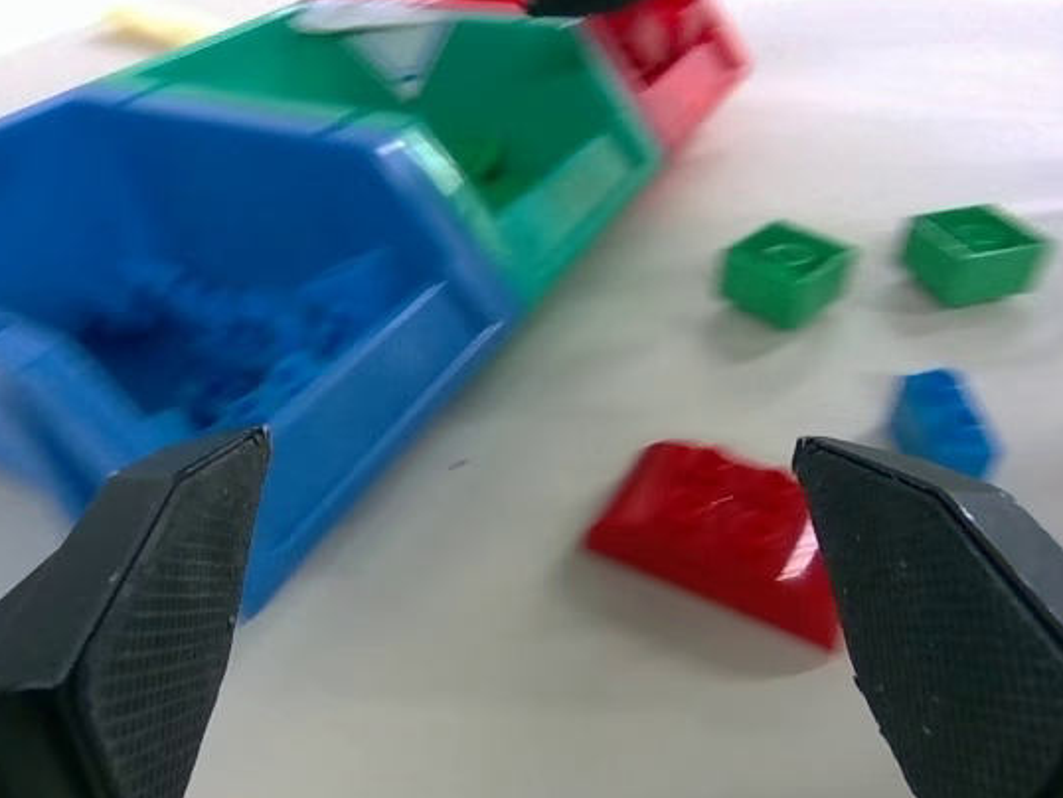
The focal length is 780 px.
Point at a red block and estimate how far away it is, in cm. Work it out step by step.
Pixel: (702, 520)
Opposite edges: (708, 597), (763, 468)
Span in the image = √((763 − 708)² + (597 − 468)²) = 140 px
Real span ≈ 3.4 cm
Distance from the camera = focal length × real span / span in the image = 780 × 3.4 / 140 = 18.9 cm
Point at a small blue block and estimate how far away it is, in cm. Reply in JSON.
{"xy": [939, 427], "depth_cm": 19.5}
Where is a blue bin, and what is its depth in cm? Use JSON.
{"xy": [105, 277], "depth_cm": 26.2}
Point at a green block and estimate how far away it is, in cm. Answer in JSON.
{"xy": [975, 253], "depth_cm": 25.9}
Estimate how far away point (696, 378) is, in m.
0.237
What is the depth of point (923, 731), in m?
0.073
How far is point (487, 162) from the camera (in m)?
0.329
